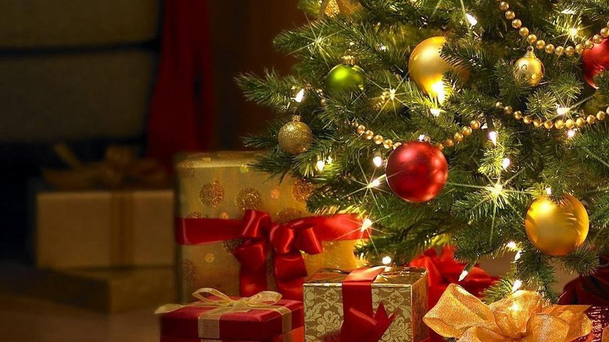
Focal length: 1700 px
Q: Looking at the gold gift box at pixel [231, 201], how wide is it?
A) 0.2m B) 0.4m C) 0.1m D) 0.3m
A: D) 0.3m
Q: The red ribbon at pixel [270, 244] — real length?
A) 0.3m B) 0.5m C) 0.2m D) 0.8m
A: A) 0.3m
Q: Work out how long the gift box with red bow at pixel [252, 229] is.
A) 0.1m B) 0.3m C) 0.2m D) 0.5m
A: B) 0.3m
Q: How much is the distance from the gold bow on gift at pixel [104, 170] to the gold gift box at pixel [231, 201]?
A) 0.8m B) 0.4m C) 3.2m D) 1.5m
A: A) 0.8m
